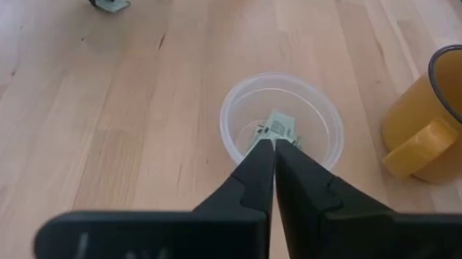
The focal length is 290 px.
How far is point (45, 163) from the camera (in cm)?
24.4
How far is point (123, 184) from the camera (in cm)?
24.4
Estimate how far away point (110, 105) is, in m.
0.284
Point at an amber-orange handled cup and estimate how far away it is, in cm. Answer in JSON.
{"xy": [455, 124], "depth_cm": 22.3}
